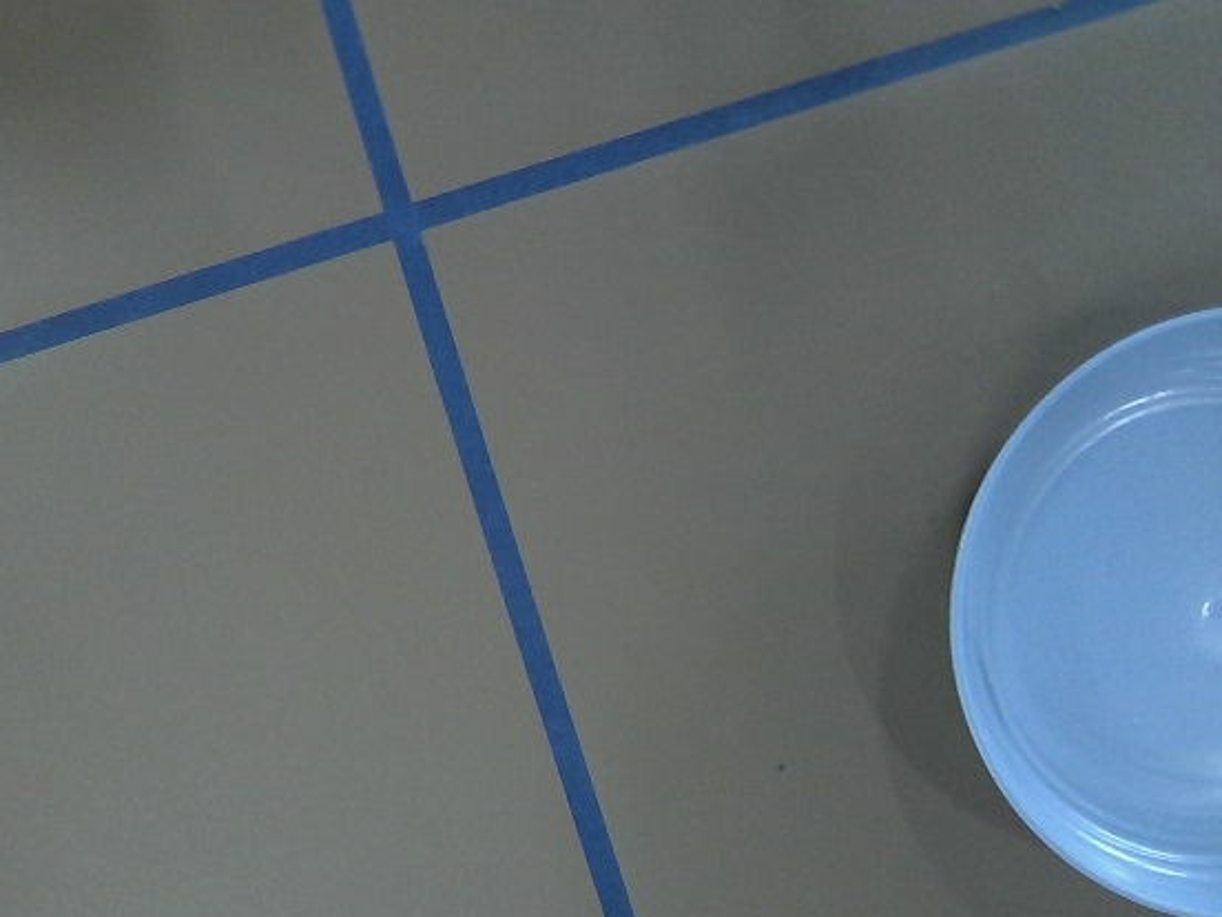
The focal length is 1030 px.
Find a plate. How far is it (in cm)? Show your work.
Pixel: (1085, 581)
Edge pixels: (1085, 364), (1085, 873)
Span in pixels = 873 - 364 = 509 px
True span ≈ 16.7 cm
Depth = focal length × true span / span in pixels = 1030 × 16.7 / 509 = 33.8 cm
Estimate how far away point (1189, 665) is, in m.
0.351
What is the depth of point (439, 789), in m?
0.352
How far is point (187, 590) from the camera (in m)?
0.349
